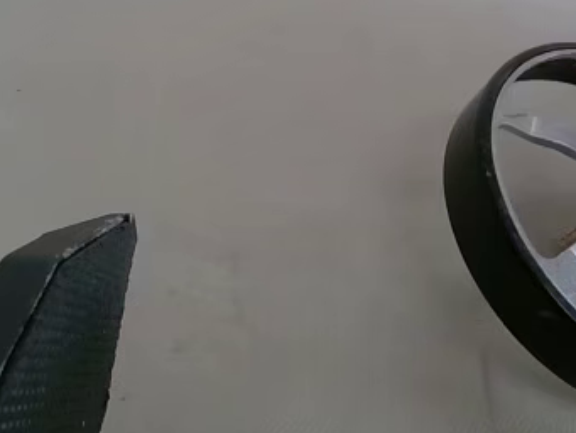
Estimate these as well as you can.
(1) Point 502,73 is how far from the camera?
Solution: Roughly 0.151m.
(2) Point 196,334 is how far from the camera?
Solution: Roughly 0.138m.
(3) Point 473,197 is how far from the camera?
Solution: Roughly 0.133m.
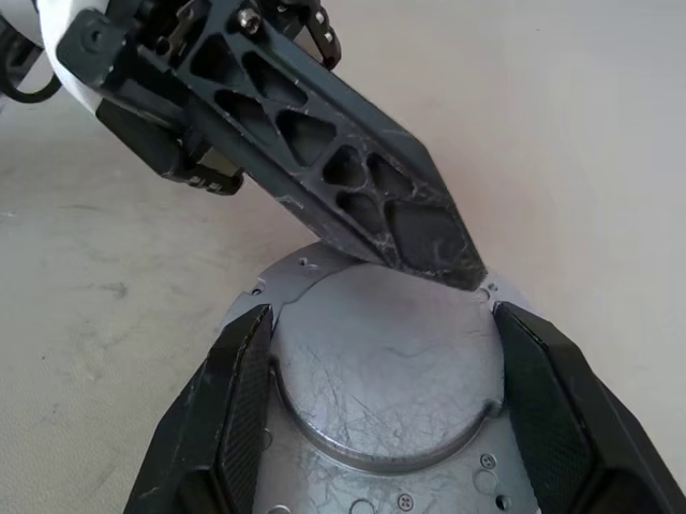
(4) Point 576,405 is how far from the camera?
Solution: Roughly 0.069m.
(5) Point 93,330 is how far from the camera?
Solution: Roughly 0.139m.
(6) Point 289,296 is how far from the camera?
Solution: Roughly 0.107m.
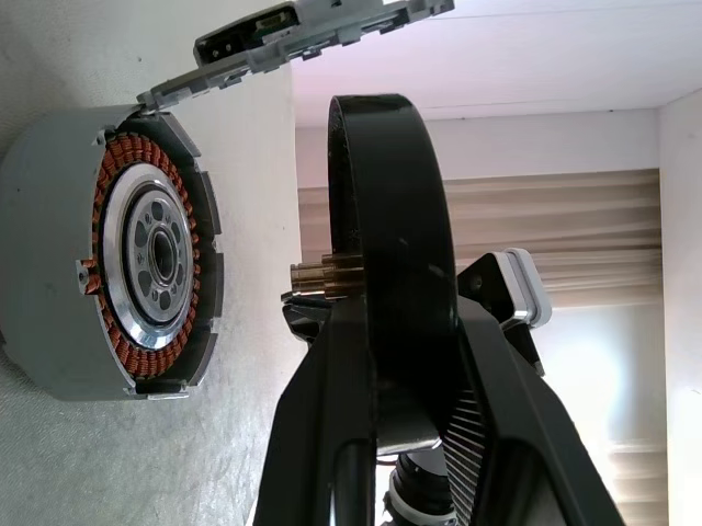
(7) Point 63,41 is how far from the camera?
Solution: Roughly 0.146m.
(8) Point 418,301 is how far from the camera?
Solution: Roughly 0.073m.
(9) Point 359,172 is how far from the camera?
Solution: Roughly 0.080m.
